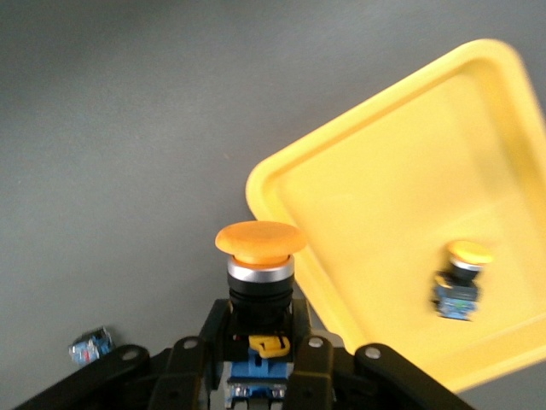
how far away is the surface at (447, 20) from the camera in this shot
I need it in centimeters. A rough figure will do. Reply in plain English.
The range from the camera to the surface at (447, 20) is 30 centimeters.

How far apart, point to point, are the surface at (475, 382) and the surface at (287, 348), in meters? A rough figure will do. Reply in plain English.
The straight-line distance between the surface at (475, 382) and the surface at (287, 348) is 0.35 meters.

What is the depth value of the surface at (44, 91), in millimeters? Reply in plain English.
The distance from the camera to the surface at (44, 91) is 341 millimeters.

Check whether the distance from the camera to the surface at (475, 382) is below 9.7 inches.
no

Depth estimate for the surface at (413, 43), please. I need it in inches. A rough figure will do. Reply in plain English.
The camera is separated from the surface at (413, 43) by 12 inches.

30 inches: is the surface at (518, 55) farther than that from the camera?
no

